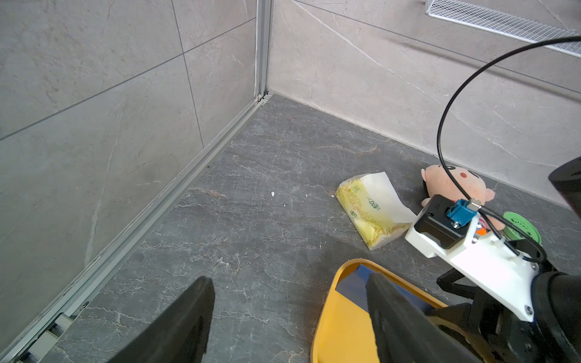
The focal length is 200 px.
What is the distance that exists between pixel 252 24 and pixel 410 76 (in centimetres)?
42.2

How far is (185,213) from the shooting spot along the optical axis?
36.7 centimetres

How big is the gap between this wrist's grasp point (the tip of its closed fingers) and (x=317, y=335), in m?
0.192

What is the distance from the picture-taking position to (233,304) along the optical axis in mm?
297

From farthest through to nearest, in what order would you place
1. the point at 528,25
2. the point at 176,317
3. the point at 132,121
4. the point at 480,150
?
the point at 480,150 > the point at 528,25 > the point at 132,121 > the point at 176,317

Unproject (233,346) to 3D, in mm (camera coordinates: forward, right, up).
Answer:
(269, -75, -215)

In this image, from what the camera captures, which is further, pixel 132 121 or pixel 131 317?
pixel 132 121

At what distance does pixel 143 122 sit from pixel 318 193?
13.51 inches

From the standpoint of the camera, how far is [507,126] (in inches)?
19.72

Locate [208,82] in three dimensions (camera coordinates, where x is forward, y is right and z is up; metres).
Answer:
(0.453, -0.181, 0.190)

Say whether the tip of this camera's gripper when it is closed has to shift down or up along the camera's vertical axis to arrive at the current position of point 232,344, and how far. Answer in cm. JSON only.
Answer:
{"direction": "down", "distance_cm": 16.3}

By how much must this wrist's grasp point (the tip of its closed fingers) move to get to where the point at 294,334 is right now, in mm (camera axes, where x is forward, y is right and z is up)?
(192, 7, -162)

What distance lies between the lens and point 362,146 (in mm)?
552

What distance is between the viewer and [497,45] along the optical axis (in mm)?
422

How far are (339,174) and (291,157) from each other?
0.120 metres

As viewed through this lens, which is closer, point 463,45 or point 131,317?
point 131,317

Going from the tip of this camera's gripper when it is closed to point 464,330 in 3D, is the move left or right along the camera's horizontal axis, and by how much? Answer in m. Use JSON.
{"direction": "right", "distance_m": 0.151}

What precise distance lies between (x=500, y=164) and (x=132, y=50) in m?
0.855

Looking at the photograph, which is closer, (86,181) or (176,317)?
(176,317)

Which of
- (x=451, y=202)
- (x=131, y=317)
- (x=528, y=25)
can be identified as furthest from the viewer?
(x=528, y=25)

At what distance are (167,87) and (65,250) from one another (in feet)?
0.915

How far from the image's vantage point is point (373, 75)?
53.6 centimetres

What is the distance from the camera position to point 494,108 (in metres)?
0.488

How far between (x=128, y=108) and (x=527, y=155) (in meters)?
0.887

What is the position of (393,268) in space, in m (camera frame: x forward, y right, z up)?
(0.365, 0.185, -0.160)

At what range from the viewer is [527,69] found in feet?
1.404

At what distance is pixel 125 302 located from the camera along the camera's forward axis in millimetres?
280
